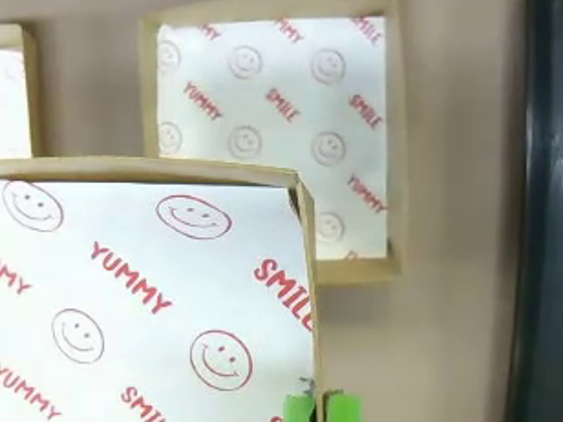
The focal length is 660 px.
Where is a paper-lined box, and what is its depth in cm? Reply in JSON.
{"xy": [284, 81], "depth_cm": 34.1}
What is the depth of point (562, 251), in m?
0.34
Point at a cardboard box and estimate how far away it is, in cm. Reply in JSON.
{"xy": [353, 2], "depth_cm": 32.7}
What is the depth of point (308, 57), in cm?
33.6
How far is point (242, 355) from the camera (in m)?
0.16
